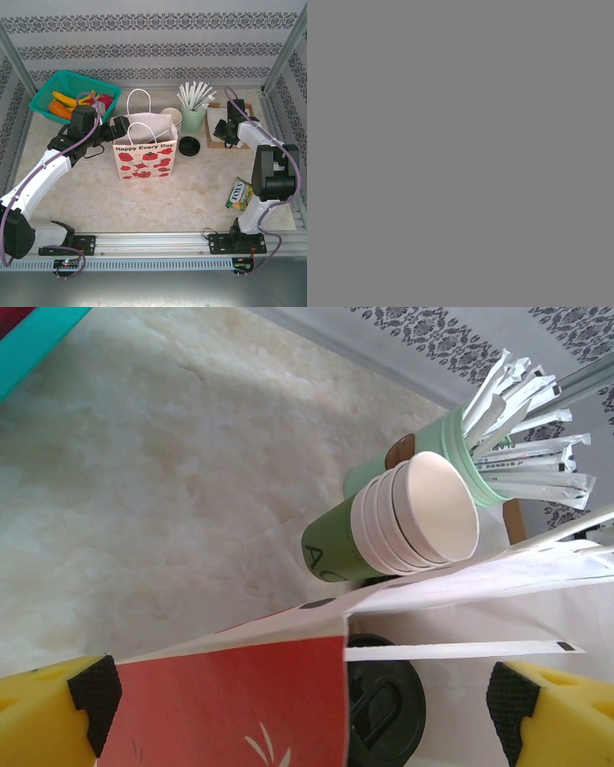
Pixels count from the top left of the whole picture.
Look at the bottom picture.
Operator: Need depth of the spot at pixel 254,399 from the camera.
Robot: The spot at pixel 254,399 sits about 40.9 cm away.
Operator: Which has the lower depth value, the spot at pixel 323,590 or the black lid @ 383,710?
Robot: That would be the black lid @ 383,710.
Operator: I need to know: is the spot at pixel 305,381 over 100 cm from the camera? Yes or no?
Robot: no
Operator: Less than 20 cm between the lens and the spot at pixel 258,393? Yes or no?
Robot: no
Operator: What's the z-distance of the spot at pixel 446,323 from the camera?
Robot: Depth: 54.3 cm.
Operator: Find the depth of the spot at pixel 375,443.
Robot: 51.7 cm, roughly.
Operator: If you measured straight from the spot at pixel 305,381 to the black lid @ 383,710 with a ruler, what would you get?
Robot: I'd say 38.5 cm.
